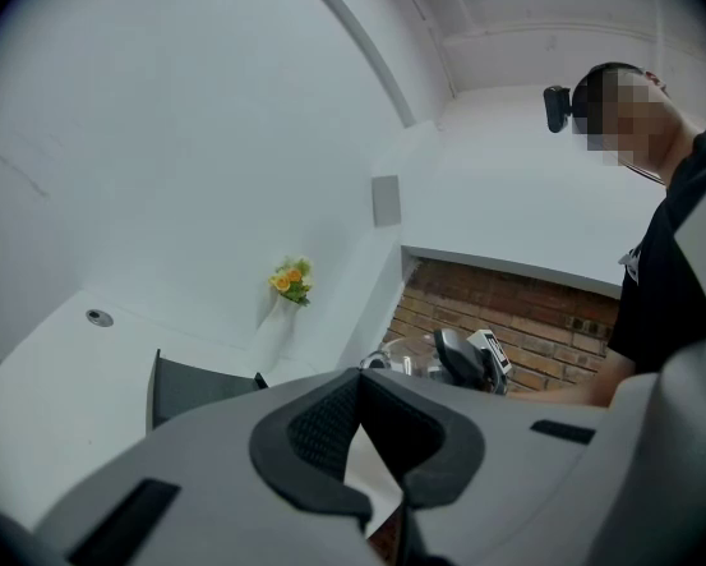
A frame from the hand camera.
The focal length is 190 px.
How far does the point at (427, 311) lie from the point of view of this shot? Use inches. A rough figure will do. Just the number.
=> 31
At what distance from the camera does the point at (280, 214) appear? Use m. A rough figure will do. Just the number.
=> 0.58
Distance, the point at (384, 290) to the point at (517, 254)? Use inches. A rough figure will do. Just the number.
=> 21
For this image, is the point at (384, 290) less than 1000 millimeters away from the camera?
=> Yes.
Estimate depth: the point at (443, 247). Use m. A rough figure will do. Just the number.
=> 0.70
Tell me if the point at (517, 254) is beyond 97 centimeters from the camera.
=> No.
